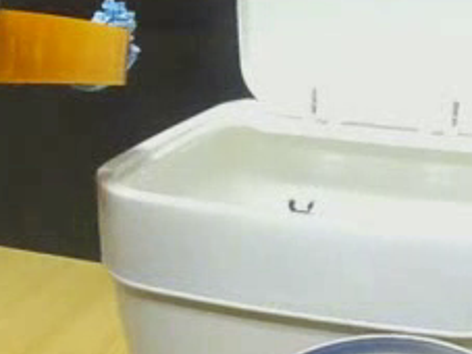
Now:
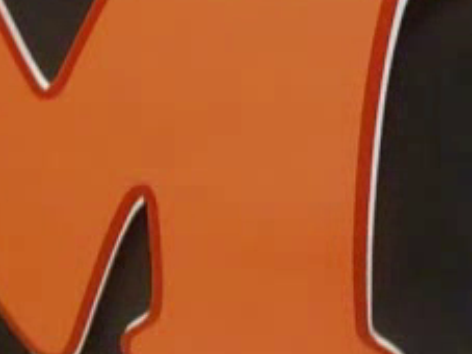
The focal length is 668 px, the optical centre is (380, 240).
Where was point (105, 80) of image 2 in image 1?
out of view
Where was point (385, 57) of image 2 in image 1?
out of view
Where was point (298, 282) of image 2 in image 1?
out of view
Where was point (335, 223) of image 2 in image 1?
out of view
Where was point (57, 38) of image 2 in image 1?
out of view
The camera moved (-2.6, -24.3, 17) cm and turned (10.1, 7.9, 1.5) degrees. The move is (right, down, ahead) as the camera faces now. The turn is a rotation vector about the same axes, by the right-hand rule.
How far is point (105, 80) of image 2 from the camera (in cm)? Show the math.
Match in image 1: out of view, so can't triangulate
Depth: about 25.8 cm
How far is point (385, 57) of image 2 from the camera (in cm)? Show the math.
Match in image 1: out of view, so can't triangulate
Depth: about 25.4 cm
